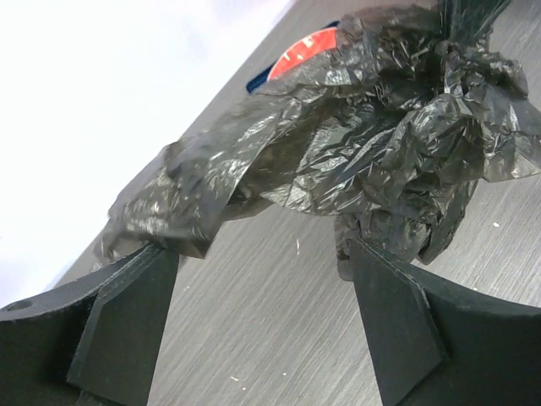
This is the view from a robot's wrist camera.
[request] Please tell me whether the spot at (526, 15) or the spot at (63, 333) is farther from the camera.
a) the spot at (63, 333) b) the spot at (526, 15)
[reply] b)
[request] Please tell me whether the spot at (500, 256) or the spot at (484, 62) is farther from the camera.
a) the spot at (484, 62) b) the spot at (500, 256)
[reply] b)
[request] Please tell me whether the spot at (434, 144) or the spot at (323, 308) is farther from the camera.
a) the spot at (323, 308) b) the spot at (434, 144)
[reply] a)
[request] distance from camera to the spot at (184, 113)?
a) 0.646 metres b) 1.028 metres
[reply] a)
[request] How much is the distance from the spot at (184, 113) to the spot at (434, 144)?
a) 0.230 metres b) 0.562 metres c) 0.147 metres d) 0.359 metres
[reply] b)
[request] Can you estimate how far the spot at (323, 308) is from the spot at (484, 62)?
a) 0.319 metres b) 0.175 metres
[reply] a)
